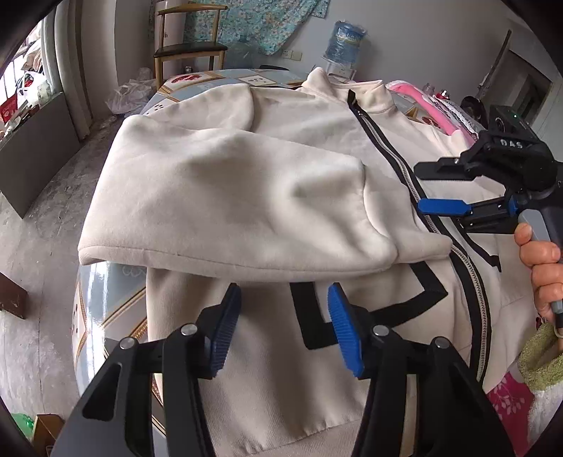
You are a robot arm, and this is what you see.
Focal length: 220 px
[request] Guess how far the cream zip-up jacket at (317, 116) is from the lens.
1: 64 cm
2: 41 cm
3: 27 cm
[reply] 3
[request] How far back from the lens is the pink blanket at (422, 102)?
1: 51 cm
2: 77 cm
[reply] 1
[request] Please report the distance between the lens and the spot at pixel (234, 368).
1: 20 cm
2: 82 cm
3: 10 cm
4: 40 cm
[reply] 3
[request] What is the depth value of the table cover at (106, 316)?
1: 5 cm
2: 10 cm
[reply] 2
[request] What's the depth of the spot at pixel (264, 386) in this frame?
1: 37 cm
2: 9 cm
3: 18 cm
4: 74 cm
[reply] 2
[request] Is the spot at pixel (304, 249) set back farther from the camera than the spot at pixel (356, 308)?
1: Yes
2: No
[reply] 1
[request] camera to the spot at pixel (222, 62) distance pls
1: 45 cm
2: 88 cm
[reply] 2
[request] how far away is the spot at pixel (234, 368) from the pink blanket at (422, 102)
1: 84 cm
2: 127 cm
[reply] 1
